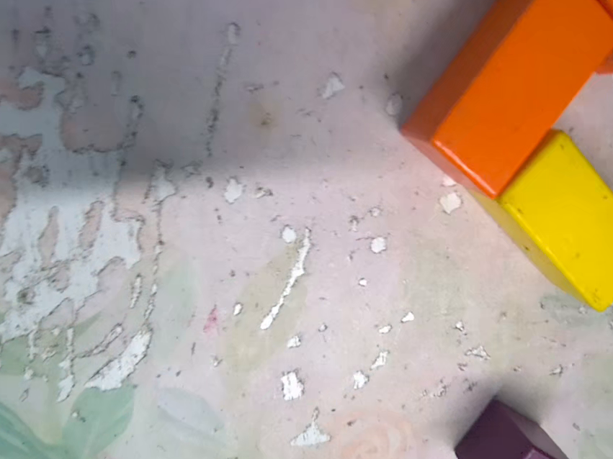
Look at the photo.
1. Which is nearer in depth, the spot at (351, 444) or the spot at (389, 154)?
spot at (389, 154)
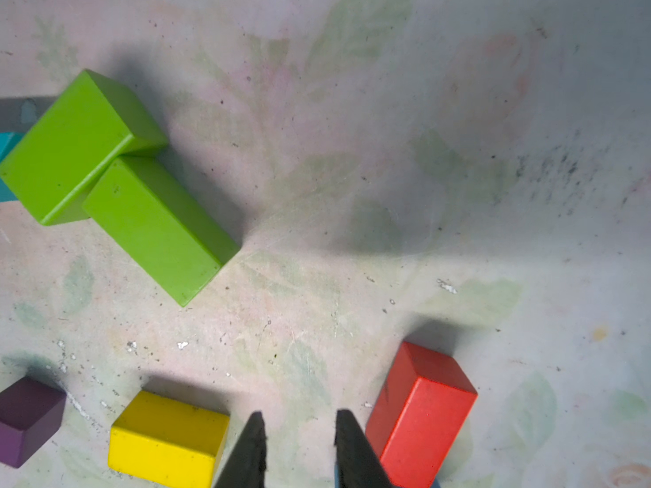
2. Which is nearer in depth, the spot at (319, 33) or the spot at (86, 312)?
spot at (319, 33)
